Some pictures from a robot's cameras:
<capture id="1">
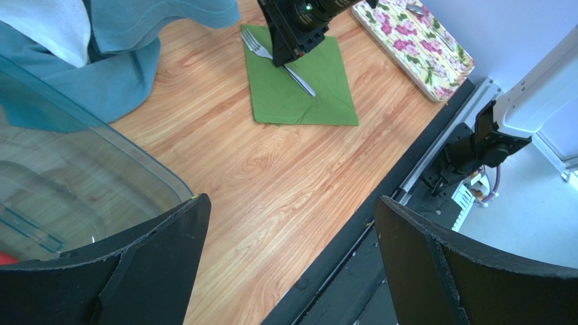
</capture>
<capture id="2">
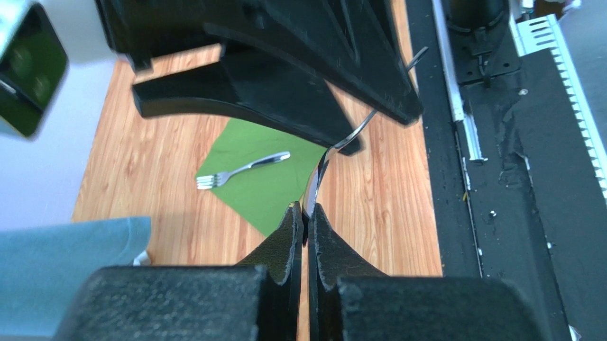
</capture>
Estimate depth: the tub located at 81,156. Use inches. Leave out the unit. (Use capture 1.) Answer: 14.4
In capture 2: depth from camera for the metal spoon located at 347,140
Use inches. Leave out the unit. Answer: 6.9
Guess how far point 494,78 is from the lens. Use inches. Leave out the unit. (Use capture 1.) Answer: 29.4
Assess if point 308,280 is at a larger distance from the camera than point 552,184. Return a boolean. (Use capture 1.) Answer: false
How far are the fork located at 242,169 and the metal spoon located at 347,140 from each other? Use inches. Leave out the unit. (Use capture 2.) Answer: 13.4
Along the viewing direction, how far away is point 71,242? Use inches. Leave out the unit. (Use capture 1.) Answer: 13.1
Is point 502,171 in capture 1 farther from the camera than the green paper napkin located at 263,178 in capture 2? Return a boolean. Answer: true
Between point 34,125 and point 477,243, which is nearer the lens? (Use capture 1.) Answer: point 477,243
